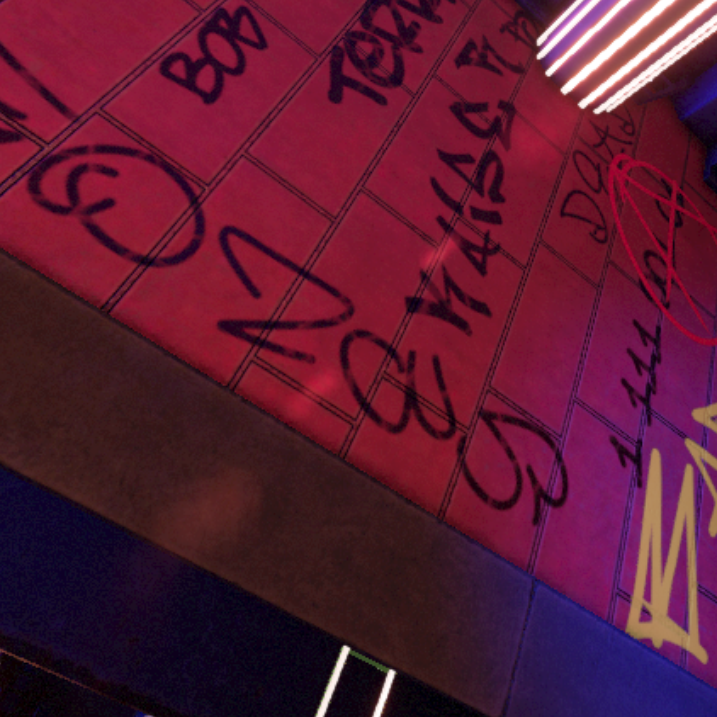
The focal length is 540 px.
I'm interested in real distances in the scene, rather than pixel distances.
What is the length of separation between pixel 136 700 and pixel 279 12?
156 inches

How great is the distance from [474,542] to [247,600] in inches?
92.0

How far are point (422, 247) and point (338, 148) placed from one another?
614 millimetres

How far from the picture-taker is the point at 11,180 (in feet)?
6.14

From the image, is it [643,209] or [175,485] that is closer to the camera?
[175,485]

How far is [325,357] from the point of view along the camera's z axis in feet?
7.30

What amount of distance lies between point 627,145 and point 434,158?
1.80 meters

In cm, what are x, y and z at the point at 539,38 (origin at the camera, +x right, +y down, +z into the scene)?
(124, -219, 348)

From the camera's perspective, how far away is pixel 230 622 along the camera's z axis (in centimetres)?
383

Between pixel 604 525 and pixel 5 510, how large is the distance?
338 centimetres

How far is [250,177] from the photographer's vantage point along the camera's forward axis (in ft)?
7.46

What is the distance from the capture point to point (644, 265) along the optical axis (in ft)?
11.0

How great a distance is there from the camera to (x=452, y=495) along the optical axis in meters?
2.33

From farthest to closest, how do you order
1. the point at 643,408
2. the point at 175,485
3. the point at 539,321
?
the point at 643,408
the point at 539,321
the point at 175,485

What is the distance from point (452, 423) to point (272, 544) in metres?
0.97

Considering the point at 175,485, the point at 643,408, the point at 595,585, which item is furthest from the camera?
the point at 643,408

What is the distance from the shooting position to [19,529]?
3.45 m

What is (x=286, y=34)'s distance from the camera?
2551mm

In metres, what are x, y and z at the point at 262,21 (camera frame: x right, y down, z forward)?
(-0.46, -1.62, 2.51)

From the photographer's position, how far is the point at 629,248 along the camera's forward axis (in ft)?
10.9

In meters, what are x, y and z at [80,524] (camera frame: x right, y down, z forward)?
(-1.72, 1.01, 3.59)

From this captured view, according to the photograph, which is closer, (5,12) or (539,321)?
(5,12)

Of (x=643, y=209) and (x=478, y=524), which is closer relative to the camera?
(x=478, y=524)
